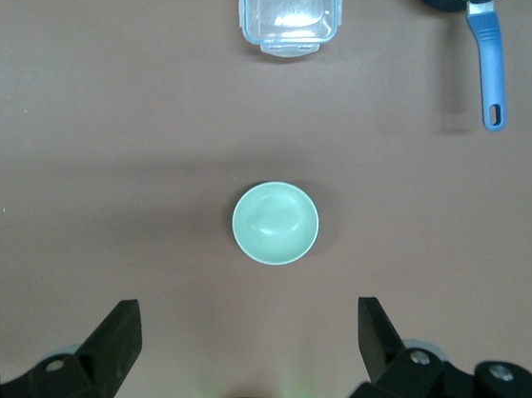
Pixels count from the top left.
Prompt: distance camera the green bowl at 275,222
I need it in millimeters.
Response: 619

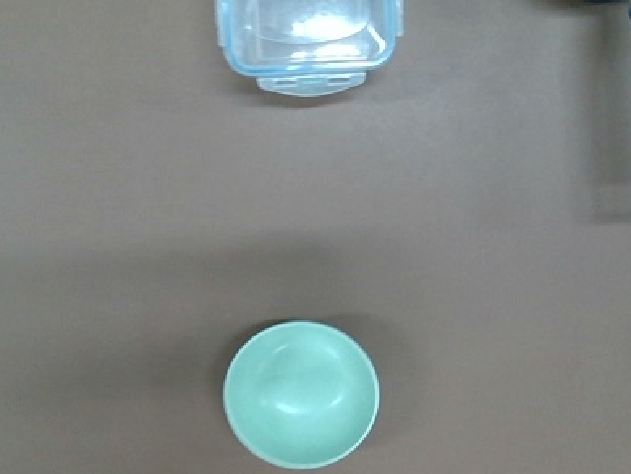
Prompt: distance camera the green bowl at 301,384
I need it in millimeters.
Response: 589

